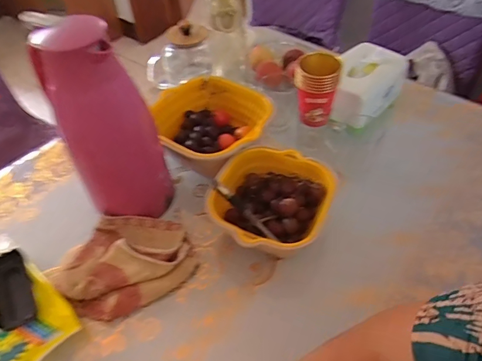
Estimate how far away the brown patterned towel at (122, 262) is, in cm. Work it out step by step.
Endpoints: (76, 313), (182, 224)
Actual size ≈ 20.7 cm
Apparent size = √((182 - 76)² + (313 - 224)²) = 138 px
Focal length ≈ 390 px
Depth = focal length × actual size / apparent size = 390 × 20.7 / 138 = 58.5 cm
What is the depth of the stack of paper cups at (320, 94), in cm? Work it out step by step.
Endpoints: (320, 51), (307, 125)
Actual size ≈ 13.0 cm
Apparent size = √((320 - 307)² + (125 - 51)²) = 75 px
Depth = focal length × actual size / apparent size = 390 × 13.0 / 75 = 67.6 cm
